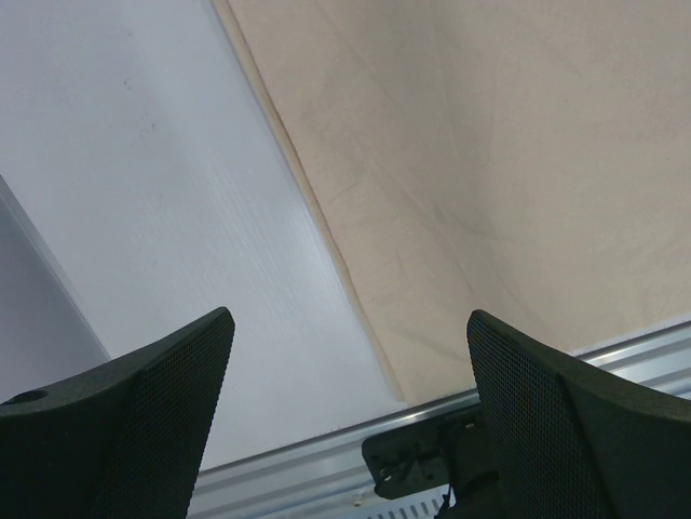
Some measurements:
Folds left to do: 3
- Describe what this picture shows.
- A beige cloth lies on a white surface with a metal rail along its edge, seen from above between two dark textured gripper fingers.
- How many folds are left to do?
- 3 folds
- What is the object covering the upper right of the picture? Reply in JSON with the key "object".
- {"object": "beige cloth"}
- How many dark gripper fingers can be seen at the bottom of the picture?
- There are two dark gripper fingers.
- the depth at the cloth near (518, 163)? Answer in millimetres. Roughly is fine. Format: JSON
- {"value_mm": 298}
- Which of the surface at (1, 256) and the surface at (620, 34) is at the greater distance from the camera? Format: JSON
- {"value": "surface at (1, 256)"}
- The surface at (444, 32) closer than 100 mm to the lens? Format: JSON
- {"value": false}
